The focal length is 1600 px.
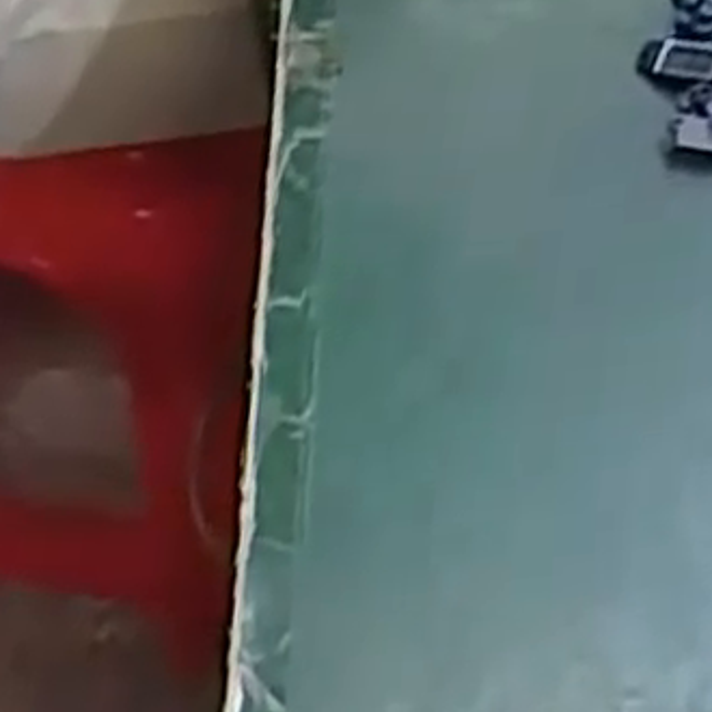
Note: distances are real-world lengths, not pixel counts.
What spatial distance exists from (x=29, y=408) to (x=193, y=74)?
22.29 inches

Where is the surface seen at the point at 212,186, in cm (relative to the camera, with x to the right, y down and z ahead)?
(-7.3, -8.6, 81.2)

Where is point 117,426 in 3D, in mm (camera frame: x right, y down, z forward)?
(-181, 52, 1227)

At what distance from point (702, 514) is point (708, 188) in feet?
0.33

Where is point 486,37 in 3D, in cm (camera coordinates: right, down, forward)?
(3.8, -9.3, 46.0)

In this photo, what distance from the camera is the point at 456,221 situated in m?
0.42

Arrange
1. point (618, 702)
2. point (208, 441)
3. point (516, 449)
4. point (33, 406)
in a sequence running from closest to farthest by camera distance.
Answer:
point (618, 702) → point (516, 449) → point (208, 441) → point (33, 406)

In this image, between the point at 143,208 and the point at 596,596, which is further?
the point at 143,208

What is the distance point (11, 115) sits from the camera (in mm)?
766

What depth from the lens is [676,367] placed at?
0.39 metres

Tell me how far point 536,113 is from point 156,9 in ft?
0.95

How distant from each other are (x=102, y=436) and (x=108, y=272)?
1.215 feet

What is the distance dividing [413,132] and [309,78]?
0.04 m

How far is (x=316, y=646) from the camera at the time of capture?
0.35 metres

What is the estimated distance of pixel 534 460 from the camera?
0.37 m

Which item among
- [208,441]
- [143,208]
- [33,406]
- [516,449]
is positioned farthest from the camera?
[33,406]

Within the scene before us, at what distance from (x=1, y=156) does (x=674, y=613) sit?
54.3 cm

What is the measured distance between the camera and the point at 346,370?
1.269 feet

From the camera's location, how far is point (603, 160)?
1.400 ft

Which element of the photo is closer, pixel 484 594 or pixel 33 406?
pixel 484 594

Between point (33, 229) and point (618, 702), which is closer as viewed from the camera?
point (618, 702)

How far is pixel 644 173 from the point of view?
0.43 meters

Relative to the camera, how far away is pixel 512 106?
441 millimetres
